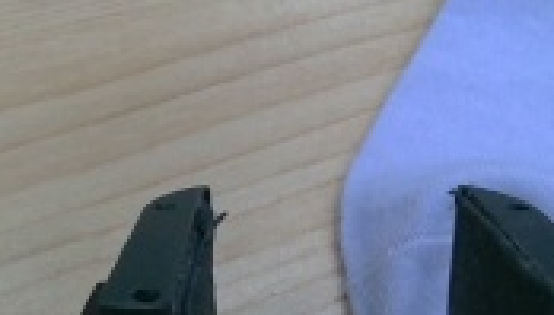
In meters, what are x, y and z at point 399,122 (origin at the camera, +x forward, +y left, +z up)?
(0.153, -0.027, 0.007)

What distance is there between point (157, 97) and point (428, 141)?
2.36 inches

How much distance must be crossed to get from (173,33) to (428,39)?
2.40 inches

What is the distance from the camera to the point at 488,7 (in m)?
0.175

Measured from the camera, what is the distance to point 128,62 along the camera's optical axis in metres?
0.159

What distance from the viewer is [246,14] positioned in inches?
6.75

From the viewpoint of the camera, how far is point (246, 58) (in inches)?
6.41

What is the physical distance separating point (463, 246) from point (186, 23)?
9.7 centimetres

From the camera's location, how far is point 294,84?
0.160m

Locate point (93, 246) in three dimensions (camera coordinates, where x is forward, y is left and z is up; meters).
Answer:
(0.131, 0.035, -0.017)

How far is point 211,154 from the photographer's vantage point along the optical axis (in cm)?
14.7

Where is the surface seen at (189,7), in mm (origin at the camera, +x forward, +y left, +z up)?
(171, 22, 36)

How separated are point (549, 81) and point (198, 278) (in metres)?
0.112

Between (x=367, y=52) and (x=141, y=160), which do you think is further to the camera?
(x=367, y=52)

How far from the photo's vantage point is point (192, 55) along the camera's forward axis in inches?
6.38

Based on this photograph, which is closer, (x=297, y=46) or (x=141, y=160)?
(x=141, y=160)

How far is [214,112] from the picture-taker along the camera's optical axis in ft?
0.502

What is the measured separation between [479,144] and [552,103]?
0.024 meters

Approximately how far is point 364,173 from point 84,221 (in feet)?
0.189

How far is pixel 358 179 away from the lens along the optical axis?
14.3cm
